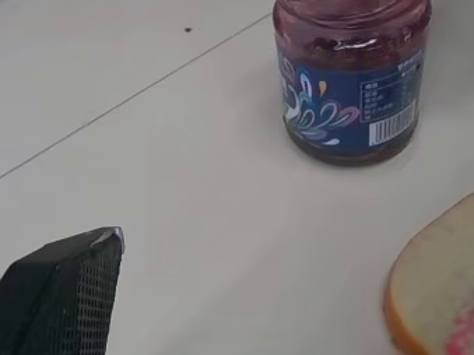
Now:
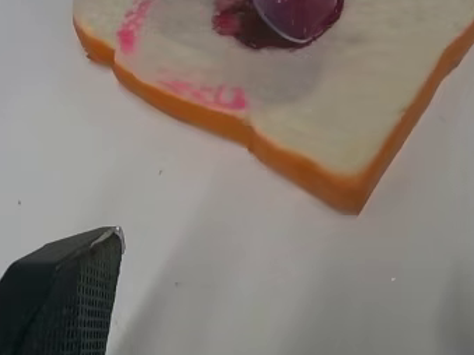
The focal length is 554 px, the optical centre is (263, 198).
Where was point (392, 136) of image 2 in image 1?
out of view
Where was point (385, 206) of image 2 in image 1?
out of view
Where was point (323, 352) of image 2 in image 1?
out of view
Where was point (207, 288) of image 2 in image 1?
out of view
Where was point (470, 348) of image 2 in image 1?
out of view
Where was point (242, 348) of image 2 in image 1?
out of view
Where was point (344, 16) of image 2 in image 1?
out of view
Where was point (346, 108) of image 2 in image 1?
out of view
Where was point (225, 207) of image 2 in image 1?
out of view
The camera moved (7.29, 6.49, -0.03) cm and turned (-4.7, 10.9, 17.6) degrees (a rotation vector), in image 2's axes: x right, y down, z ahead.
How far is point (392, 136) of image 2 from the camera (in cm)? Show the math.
In image 1: out of view, so can't triangulate
Depth by eye ≈ 14.8 cm
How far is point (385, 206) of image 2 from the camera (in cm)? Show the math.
In image 1: out of view, so can't triangulate
Depth by eye ≈ 14.7 cm
